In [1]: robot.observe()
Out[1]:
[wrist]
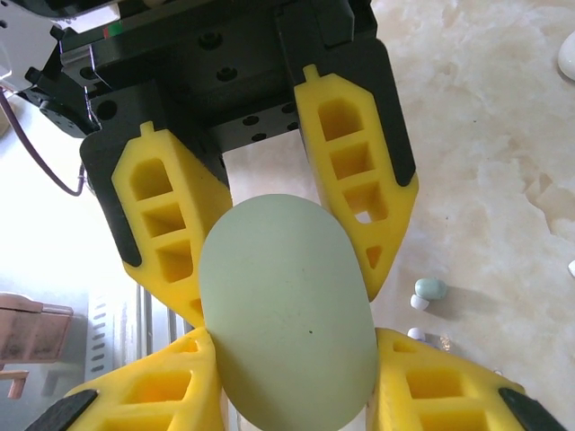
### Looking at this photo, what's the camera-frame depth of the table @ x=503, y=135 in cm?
Depth: 27.8 cm.

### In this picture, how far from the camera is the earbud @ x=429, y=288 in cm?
The earbud @ x=429, y=288 sits about 24.9 cm away.

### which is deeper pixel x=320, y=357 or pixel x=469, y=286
It's pixel x=469, y=286.

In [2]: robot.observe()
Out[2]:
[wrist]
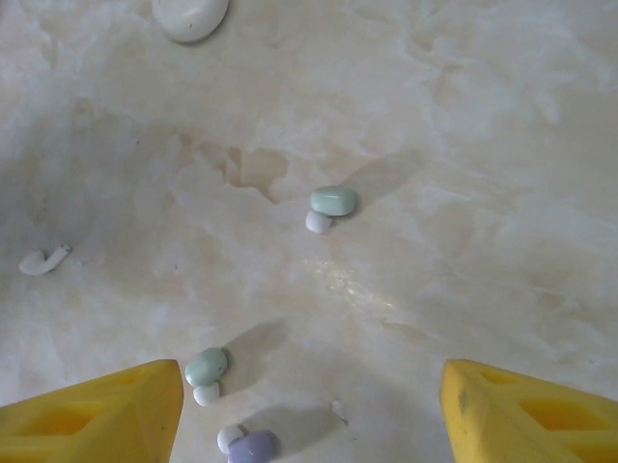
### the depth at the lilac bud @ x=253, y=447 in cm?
Its depth is about 17.1 cm.

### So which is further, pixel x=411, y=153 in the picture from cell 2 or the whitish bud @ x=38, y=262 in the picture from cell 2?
The whitish bud @ x=38, y=262 in the picture from cell 2, I'd say.

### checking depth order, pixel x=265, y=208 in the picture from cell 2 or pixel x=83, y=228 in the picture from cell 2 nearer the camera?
That would be pixel x=265, y=208 in the picture from cell 2.

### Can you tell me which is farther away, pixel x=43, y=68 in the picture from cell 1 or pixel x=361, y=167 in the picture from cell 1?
Pixel x=43, y=68 in the picture from cell 1, it's more distant.

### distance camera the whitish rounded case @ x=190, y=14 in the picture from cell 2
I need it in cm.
Estimated at 22.2 cm.

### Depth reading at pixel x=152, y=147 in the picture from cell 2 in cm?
23.5 cm.

